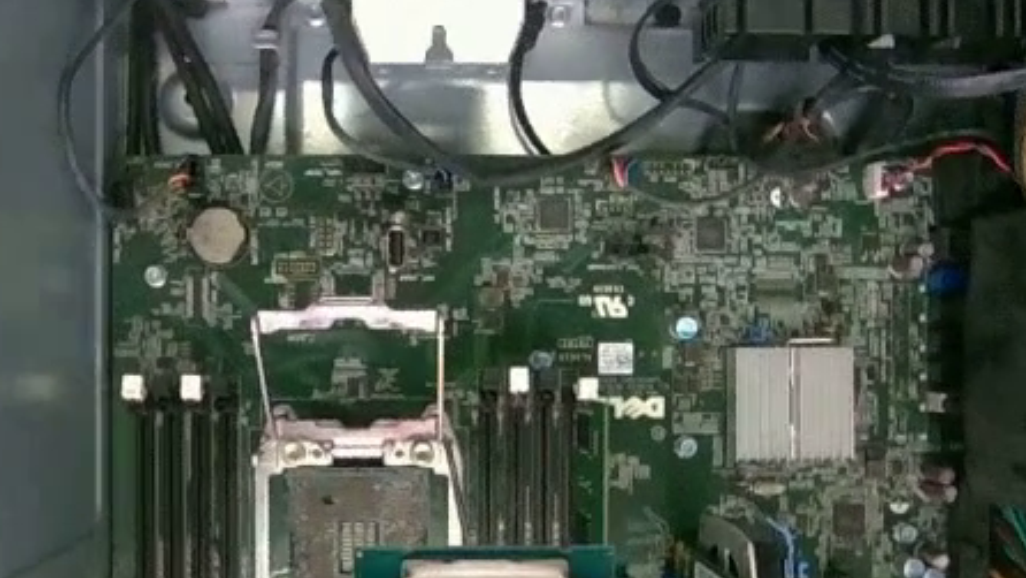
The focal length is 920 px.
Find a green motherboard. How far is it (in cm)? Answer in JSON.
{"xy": [615, 348], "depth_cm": 33.7}
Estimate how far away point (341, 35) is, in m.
0.265
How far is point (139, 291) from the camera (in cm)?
33.4
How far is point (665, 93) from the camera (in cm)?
32.3
